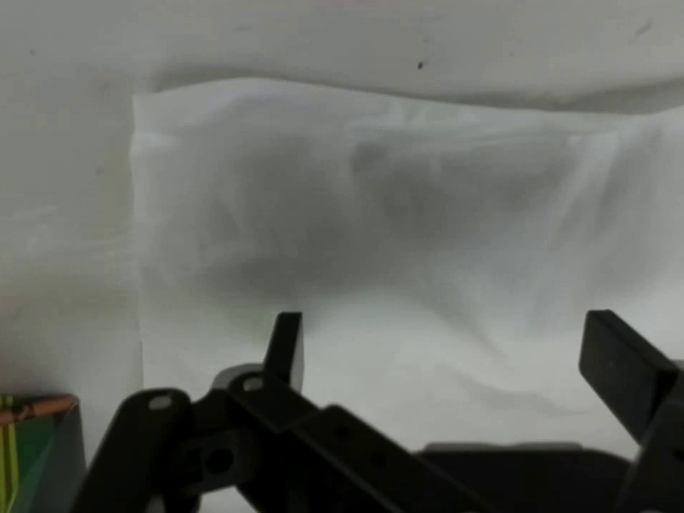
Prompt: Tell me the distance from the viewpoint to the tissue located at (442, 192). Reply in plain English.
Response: Roughly 0.157 metres.

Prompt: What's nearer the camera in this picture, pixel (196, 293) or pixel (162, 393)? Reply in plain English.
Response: The closer one is pixel (162, 393).

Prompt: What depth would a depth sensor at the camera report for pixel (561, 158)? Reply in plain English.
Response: Roughly 0.156 metres.

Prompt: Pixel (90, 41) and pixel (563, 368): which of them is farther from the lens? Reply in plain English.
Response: My answer is pixel (563, 368).

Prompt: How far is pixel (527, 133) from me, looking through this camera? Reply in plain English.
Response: It's 0.152 metres away.

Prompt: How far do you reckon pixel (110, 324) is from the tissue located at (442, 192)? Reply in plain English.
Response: Just about 0.111 metres.

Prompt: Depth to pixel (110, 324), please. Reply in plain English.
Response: 0.165 metres, roughly.

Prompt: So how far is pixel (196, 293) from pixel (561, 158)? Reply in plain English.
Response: Roughly 0.118 metres.

